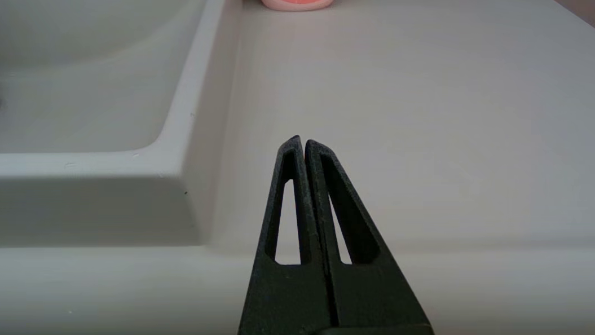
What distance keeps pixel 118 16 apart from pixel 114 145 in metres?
0.184

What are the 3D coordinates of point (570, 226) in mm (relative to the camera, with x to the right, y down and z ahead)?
(159, 34, 218)

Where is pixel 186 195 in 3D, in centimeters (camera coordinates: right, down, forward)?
(-5.3, 1.4, 17.1)

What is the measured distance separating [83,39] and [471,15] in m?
0.432

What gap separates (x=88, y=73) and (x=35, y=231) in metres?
0.282

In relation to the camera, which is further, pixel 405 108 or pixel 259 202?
pixel 405 108

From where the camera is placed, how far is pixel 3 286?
0.568 feet

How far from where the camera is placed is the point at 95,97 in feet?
1.209

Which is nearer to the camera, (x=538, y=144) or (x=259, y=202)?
(x=259, y=202)

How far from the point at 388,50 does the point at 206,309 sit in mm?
280

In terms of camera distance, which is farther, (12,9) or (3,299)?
(12,9)

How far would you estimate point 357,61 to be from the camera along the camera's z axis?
1.089 feet

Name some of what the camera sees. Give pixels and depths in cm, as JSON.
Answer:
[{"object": "counter", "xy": [425, 104], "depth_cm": 29.2}]

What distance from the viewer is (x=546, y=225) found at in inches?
8.57

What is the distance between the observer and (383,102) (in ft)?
0.956

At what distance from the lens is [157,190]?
165 millimetres

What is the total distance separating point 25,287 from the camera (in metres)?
0.173

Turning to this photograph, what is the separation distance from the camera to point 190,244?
19.4 cm
